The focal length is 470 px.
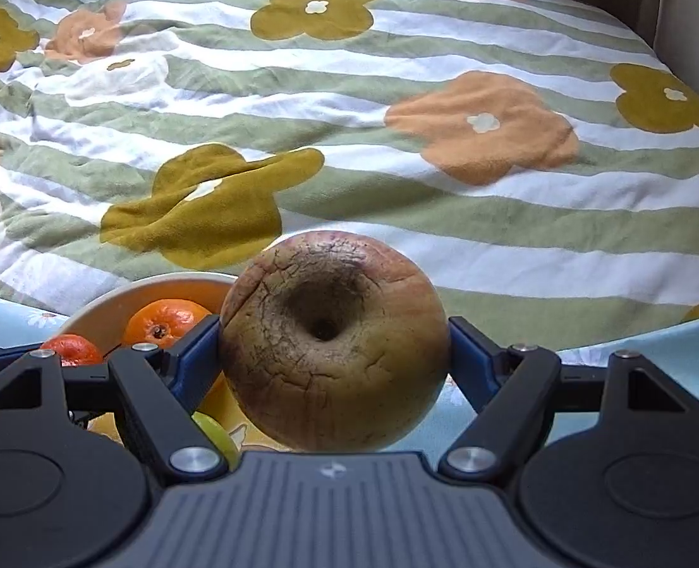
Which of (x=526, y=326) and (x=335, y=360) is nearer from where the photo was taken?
(x=335, y=360)

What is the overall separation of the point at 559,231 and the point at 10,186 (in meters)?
0.842

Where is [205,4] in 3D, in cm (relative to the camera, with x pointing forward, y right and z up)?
(88.4, -32.3, 61.7)

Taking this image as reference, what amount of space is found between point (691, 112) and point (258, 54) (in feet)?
2.643

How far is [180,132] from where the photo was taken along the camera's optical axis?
0.683 m

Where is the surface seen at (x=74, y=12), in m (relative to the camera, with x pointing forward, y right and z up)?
(0.949, -0.746, 0.704)

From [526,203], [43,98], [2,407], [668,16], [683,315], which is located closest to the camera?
[2,407]

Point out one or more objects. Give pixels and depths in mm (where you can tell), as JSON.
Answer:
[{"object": "bowl", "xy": [116, 302], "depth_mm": 252}, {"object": "striped flower quilt", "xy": [325, 126], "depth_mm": 663}, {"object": "tangerine", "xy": [72, 350]}]

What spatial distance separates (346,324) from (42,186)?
0.731m

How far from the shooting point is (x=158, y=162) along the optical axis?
0.648 metres

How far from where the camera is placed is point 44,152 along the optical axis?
0.684 meters

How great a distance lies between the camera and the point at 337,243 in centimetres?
12.5

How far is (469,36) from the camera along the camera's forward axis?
78.5cm

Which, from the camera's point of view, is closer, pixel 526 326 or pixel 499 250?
pixel 526 326

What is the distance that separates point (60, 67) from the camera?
83.5cm

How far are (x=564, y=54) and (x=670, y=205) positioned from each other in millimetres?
420

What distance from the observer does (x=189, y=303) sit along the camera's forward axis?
24.0 cm

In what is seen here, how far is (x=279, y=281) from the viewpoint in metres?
0.121
